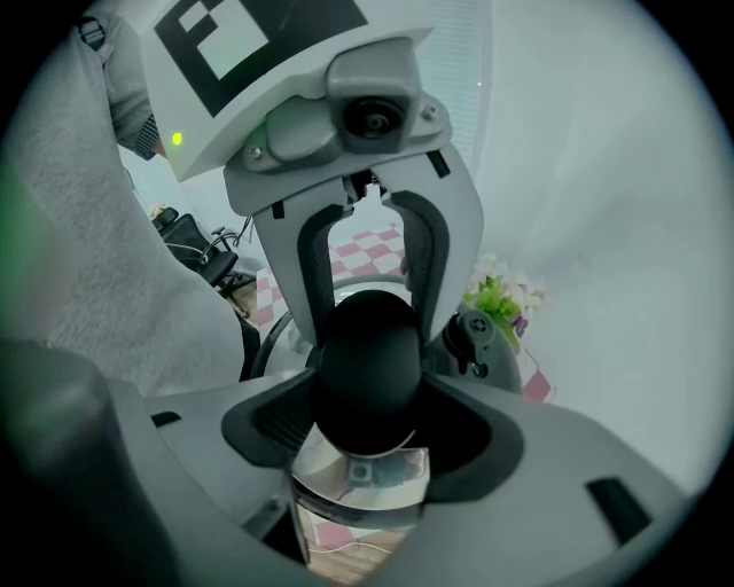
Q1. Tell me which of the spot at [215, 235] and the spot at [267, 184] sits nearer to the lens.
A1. the spot at [267, 184]

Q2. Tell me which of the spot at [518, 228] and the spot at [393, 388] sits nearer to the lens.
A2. the spot at [393, 388]

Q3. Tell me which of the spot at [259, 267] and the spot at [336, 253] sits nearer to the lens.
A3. the spot at [336, 253]

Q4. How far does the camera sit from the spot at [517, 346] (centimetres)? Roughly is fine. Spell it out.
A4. twenty-two centimetres

